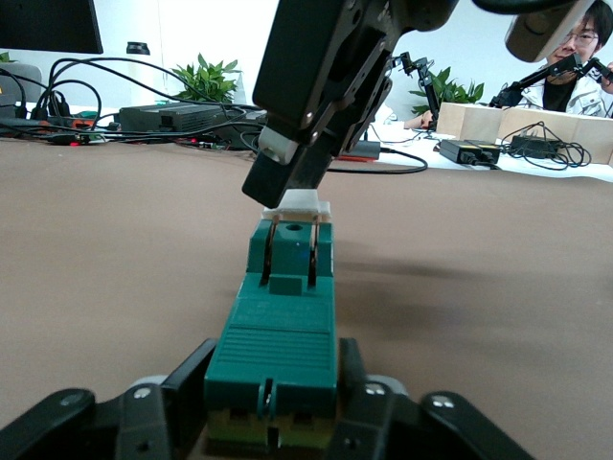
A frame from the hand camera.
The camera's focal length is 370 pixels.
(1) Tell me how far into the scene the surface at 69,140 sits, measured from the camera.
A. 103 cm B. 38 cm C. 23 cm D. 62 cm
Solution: D
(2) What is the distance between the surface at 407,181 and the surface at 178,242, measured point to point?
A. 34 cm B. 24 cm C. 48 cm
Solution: A
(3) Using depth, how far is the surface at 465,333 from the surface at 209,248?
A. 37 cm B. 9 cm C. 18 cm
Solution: C
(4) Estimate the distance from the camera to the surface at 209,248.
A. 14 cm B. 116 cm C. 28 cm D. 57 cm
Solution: C
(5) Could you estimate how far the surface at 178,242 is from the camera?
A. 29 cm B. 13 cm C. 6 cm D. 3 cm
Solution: A
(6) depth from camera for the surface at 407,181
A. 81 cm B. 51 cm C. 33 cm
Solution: B
